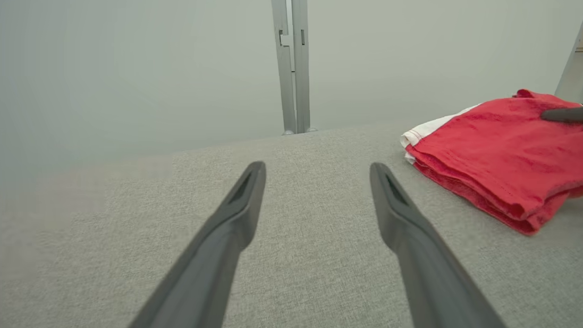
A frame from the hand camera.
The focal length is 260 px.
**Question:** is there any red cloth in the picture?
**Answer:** yes, there's some red cloth on the right.

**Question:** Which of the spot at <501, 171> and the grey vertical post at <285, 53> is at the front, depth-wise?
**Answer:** the spot at <501, 171>

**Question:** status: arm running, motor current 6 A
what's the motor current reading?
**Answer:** the motor current is 6 A.

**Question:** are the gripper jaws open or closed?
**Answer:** the gripper is open.

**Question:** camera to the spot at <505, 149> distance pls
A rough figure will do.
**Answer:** approximately 25 centimeters

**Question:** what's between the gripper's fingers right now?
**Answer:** nothing, it's empty

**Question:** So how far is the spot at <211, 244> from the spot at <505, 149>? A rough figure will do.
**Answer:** approximately 30 centimeters

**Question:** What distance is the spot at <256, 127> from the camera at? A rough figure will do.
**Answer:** approximately 73 centimeters

